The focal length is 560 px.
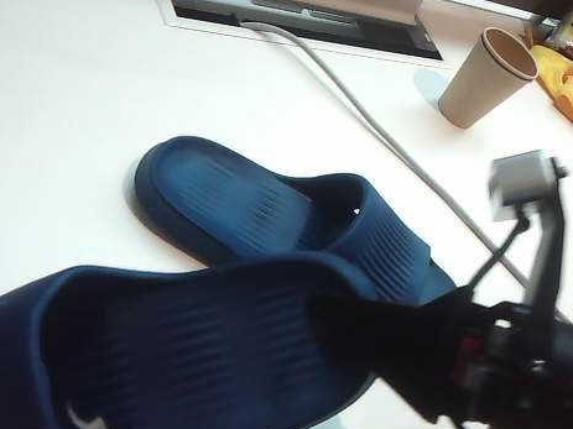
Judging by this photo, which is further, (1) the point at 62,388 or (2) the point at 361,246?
(2) the point at 361,246

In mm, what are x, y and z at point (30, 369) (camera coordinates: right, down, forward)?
(-105, 64, 238)

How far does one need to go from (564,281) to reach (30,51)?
553 mm

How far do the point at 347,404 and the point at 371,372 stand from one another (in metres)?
0.024

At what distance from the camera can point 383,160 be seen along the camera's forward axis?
0.573m

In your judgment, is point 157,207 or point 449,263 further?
point 449,263

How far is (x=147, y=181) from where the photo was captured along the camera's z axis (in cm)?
40.4

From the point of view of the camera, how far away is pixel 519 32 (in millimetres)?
904

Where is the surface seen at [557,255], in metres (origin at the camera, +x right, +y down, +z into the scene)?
(0.124, 0.019, 0.249)

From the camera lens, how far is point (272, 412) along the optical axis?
0.945 ft

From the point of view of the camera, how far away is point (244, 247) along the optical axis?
15.93 inches

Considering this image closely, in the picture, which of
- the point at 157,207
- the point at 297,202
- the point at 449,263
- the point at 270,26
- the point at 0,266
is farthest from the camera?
the point at 270,26

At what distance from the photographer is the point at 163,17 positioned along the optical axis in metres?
0.550

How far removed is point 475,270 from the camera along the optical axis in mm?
540

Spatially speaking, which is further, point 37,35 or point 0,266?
point 37,35

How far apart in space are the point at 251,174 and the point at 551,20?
740 mm

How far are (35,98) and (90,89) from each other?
0.143 feet

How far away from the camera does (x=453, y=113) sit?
665 mm

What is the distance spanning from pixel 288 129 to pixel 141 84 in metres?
0.137

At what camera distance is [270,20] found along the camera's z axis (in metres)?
0.628

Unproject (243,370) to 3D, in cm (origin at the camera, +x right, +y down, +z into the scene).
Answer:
(-2.2, 8.1, 29.0)

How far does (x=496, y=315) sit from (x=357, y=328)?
0.068 meters

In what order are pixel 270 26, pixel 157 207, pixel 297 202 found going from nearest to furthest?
1. pixel 157 207
2. pixel 297 202
3. pixel 270 26
